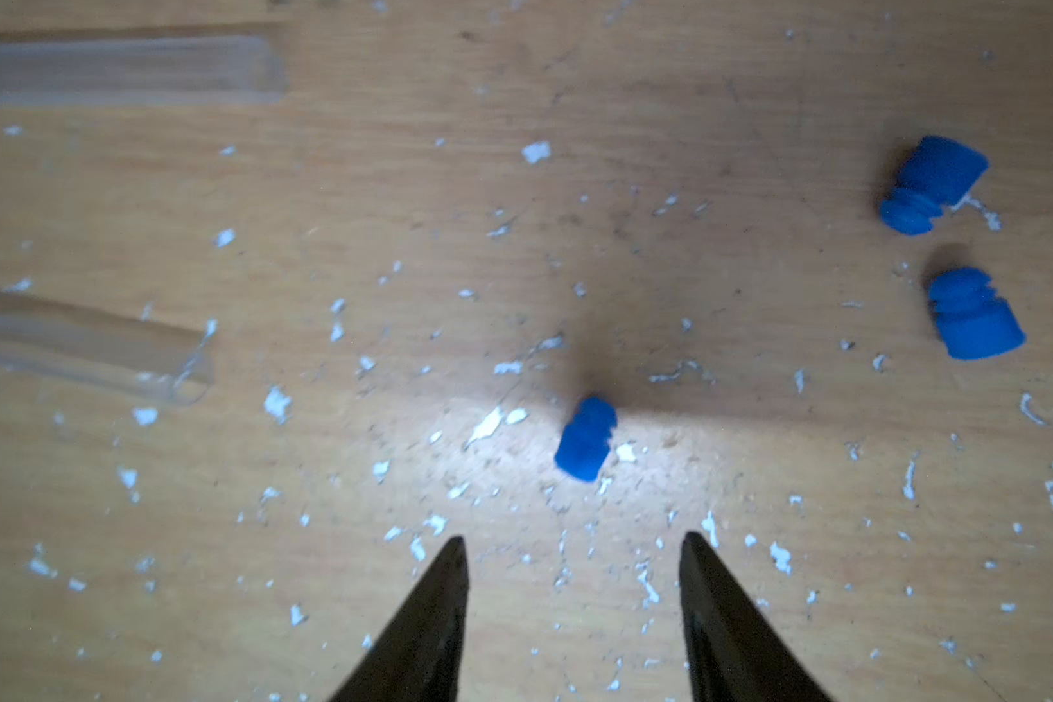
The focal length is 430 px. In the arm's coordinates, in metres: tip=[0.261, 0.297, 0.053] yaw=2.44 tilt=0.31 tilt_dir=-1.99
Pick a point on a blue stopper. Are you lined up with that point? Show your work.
Blue stopper: pixel (585, 438)
Going straight down, the gripper lands at: (577, 478)
Offset right in the picture ≈ 0.002 m
Offset up in the picture ≈ 0.011 m
Picture right, in the arm's axes = (cos(yaw), sin(yaw)) = (cos(2.44), sin(2.44)) = (-0.764, 0.645)
Picture up, in the arm's axes = (-sin(yaw), cos(yaw)) = (-0.645, -0.764)
Move = offset right × picture right + offset up × picture up = 0.002 × (-0.764, 0.645) + 0.011 × (-0.645, -0.764) = (-0.009, -0.007) m
Goal = tip + move = (0.261, 0.297) + (-0.009, -0.007) = (0.252, 0.290) m
Distance to move = √((-0.009)² + (-0.007)²) = 0.011 m
Lined up (within 0.02 m)? 0.011 < 0.02, so yes
